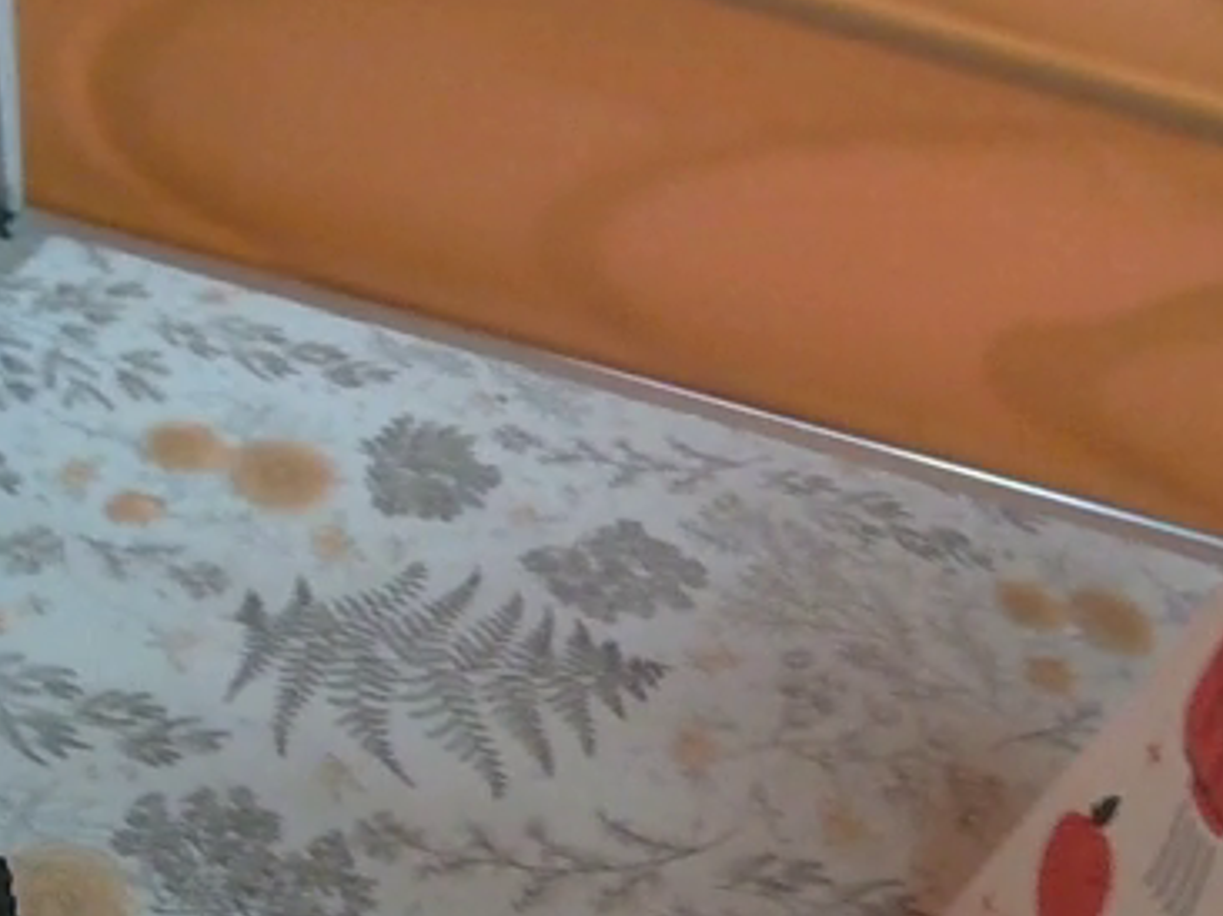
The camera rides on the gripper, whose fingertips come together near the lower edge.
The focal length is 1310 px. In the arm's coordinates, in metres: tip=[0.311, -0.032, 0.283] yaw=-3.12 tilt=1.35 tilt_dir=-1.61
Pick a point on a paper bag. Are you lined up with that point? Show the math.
Paper bag: at (1211, 907)
Spot straight below the gripper: below the image
Offset right in the image ≈ 0.146 m
Offset up in the image ≈ 0.090 m
Image right, in the arm's axes = (cos(yaw), sin(yaw)) = (cos(-3.12), sin(-3.12)) = (-1.000, -0.022)
Image up, in the arm's axes = (-sin(yaw), cos(yaw)) = (0.022, -1.000)
Move = offset right × image right + offset up × image up = 0.146 × (-1.000, -0.022) + 0.090 × (0.022, -1.000) = (-0.144, -0.093) m
Goal = tip + move = (0.311, -0.032) + (-0.144, -0.093) = (0.167, -0.125) m
Distance to move = √((-0.144)² + (-0.093)²) = 0.171 m
Lined up (within 0.02 m)? 0.171 ≥ 0.02, so no
